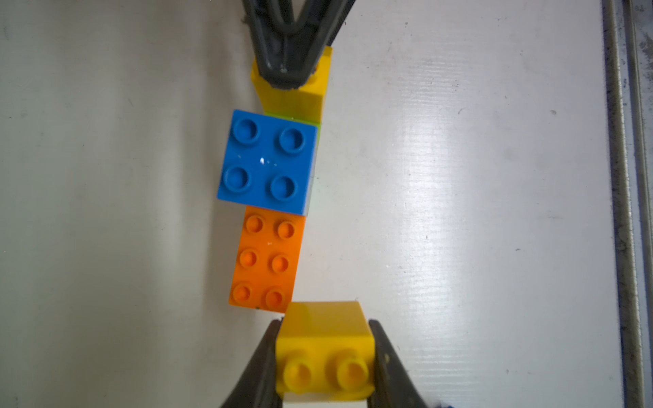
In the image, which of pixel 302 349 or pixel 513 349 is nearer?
pixel 302 349

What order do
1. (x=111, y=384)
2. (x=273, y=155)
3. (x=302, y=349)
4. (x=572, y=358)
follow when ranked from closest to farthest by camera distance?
(x=302, y=349)
(x=273, y=155)
(x=111, y=384)
(x=572, y=358)

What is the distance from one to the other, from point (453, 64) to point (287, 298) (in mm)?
211

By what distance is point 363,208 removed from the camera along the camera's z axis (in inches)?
7.08

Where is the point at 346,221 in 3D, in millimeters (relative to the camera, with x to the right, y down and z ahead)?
(16, 13, 179)

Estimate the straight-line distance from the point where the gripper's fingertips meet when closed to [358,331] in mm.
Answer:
21

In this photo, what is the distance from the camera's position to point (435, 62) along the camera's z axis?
7.36 inches

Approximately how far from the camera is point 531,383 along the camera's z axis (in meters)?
0.184

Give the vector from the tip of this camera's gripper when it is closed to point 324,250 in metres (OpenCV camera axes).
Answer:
(-0.001, -0.016, 0.082)

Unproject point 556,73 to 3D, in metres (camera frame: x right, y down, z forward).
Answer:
(0.196, -0.103, 0.193)

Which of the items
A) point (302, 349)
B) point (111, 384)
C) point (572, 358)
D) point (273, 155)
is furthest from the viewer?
point (572, 358)

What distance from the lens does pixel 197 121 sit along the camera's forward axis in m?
0.175

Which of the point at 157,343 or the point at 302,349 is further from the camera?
the point at 157,343

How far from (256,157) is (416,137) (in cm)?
13.5

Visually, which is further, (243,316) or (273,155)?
(243,316)

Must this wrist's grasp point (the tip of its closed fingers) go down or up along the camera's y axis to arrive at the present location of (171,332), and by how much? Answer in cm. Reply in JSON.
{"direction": "down", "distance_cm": 4.0}

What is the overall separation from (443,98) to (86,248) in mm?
296

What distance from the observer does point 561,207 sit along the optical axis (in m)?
0.189

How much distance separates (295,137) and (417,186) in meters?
0.118

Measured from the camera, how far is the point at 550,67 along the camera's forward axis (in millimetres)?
192

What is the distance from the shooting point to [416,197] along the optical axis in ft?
0.599

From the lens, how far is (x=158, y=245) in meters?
0.170

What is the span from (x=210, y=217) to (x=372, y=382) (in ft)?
0.490

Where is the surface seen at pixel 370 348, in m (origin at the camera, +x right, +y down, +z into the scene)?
(0.015, 0.046, 0.076)

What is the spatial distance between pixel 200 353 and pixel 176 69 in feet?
0.668

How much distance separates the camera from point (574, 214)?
190 millimetres

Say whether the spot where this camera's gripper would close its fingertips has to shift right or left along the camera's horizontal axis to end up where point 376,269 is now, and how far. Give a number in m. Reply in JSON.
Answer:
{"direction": "right", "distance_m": 0.040}
